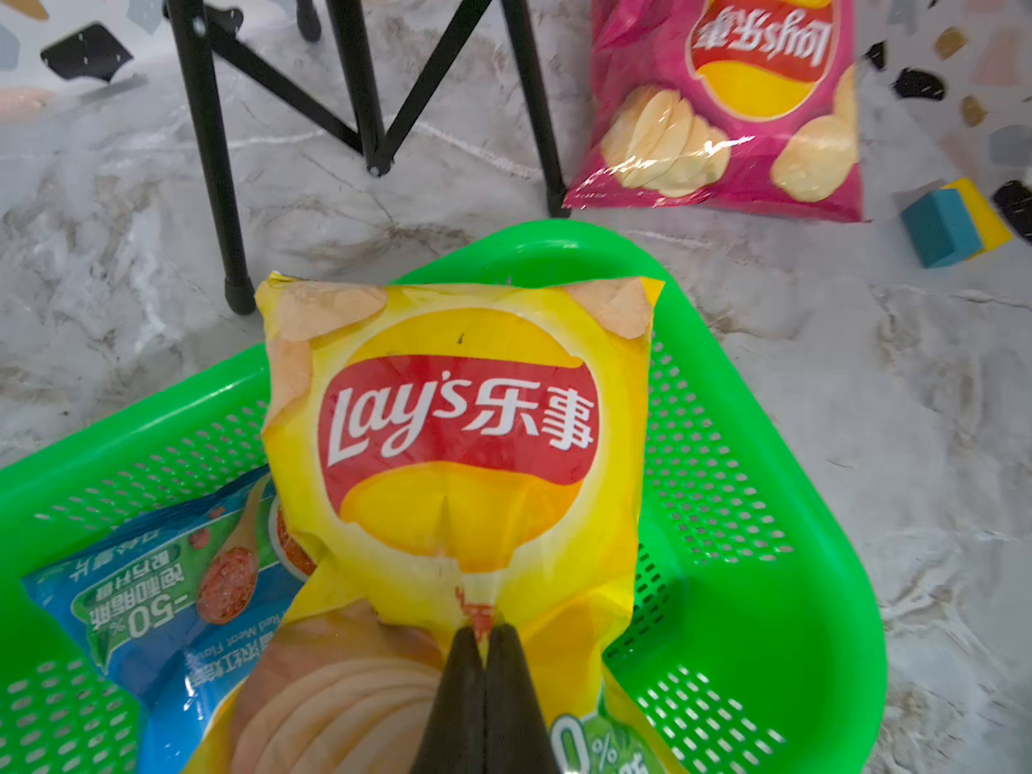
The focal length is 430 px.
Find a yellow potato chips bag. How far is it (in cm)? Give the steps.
Position in the image: (456, 415)
Edge pixels: (281, 498), (639, 501)
Size in pixels = √((639 - 281)² + (501 - 498)²) = 358 px
Actual size ≈ 9.4 cm
Depth = focal length × actual size / size in pixels = 430 × 9.4 / 358 = 11.3 cm
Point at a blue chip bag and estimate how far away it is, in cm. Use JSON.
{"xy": [173, 598], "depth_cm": 17.9}
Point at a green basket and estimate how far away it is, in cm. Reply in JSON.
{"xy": [749, 654], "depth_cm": 22.3}
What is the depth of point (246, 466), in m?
0.227
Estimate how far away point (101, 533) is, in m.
0.205
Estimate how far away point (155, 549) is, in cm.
19.0
